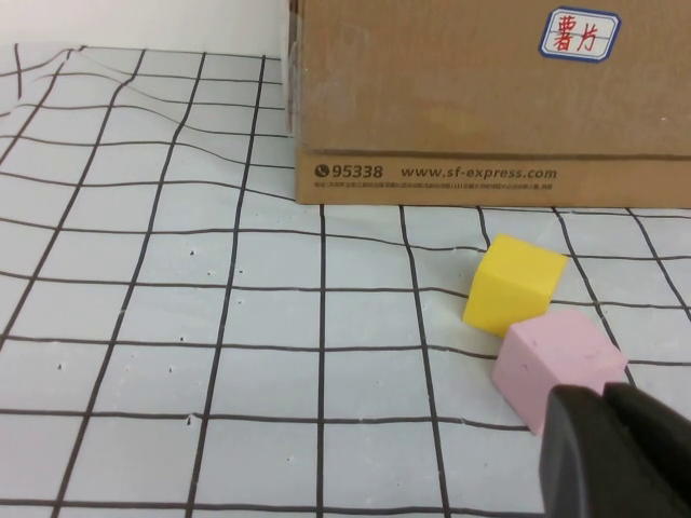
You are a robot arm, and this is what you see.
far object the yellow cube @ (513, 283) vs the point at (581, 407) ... The yellow cube @ (513, 283).
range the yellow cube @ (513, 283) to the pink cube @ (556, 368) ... 0.050 meters.
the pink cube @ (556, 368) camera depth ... 0.262 meters.
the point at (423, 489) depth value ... 0.256 meters.
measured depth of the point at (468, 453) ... 0.269 meters.
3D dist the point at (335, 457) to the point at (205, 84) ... 0.339 meters.
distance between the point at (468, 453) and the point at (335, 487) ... 0.057 meters.
